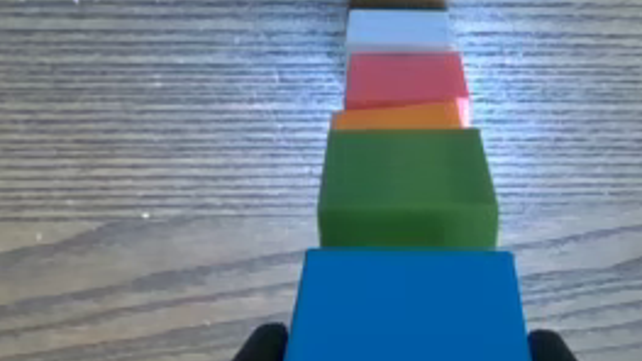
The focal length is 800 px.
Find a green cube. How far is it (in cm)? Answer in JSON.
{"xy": [408, 196], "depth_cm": 11.9}
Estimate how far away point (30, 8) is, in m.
0.20
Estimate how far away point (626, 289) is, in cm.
24.6
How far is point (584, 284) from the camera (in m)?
0.24
